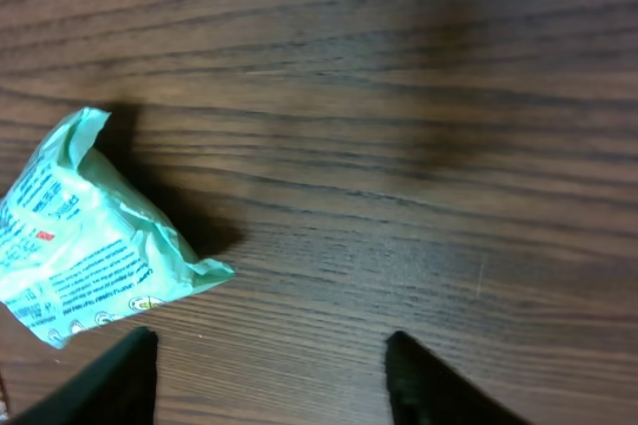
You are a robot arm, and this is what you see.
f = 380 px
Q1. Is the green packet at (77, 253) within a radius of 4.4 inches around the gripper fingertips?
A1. Yes.

